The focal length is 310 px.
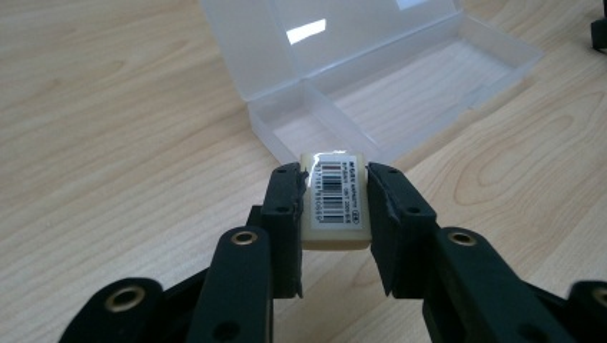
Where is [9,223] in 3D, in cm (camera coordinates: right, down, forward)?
(-14.2, 2.5, 14.9)

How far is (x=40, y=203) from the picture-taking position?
15.6 cm

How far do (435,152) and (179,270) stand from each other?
0.157m

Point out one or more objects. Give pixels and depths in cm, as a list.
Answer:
- cream eraser [337, 200]: 9.6 cm

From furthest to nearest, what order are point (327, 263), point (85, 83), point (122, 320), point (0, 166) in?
point (85, 83), point (0, 166), point (327, 263), point (122, 320)

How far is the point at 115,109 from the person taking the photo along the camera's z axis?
0.651ft

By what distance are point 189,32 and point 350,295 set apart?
238 mm

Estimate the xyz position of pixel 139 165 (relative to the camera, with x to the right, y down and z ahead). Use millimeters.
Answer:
(-92, -4, 174)

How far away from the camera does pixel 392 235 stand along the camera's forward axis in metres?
0.077

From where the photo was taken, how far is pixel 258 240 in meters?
0.070

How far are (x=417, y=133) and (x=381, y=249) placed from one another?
0.115 m

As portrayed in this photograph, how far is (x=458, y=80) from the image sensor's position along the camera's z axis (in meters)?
0.235

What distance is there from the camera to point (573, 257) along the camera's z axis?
154 millimetres

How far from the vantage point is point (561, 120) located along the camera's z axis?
0.214 metres

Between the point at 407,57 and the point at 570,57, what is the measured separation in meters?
0.143

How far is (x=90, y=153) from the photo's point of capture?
0.579ft

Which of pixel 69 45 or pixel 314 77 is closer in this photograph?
pixel 314 77
